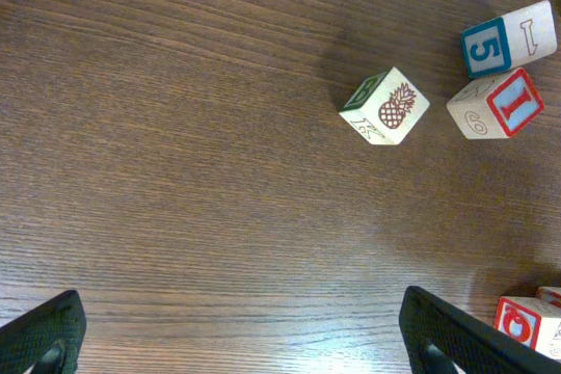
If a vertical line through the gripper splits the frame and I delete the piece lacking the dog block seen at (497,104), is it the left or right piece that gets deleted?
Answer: left
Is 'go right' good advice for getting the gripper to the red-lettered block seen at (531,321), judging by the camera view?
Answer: yes
